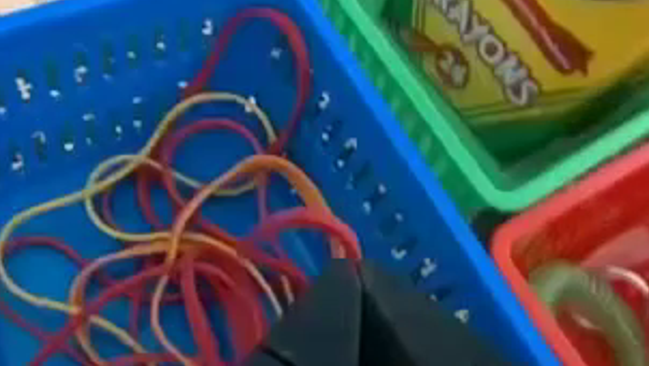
<question>Please tell me the depth of the spot at pixel (x=181, y=285) as seen from the camera. Answer in a sentence.</question>
<answer>That's 17.9cm.</answer>
<question>How far back from the lens is the spot at pixel (x=433, y=143)? Tell me briefly.</question>
<answer>16.9cm from the camera.</answer>
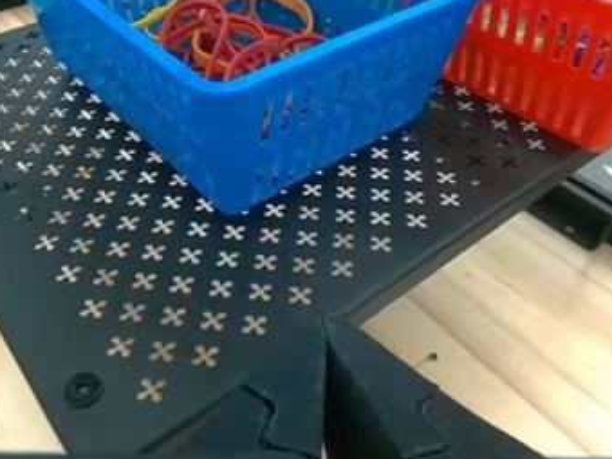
<question>Please tell me the depth of the spot at pixel (x=2, y=306) as seen from the camera. Answer in a sentence.</question>
<answer>That's 15.8cm.</answer>
<question>How far back from the lens is the spot at pixel (x=264, y=228)? Tell me briefly.</question>
<answer>18.3cm from the camera.</answer>
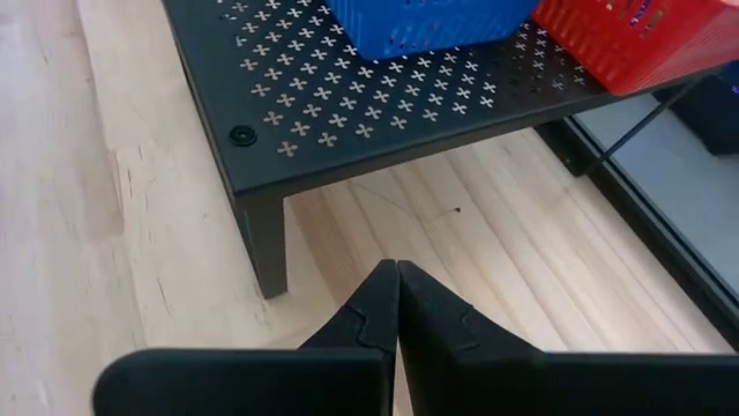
<question>Please tell me the depth of the spot at pixel (x=489, y=267) as seen from the camera. Answer in a sentence.</question>
<answer>That's 28.7cm.</answer>
<question>How far back from the lens is the spot at pixel (x=325, y=207)? Tell me briefly.</question>
<answer>28.7cm from the camera.</answer>
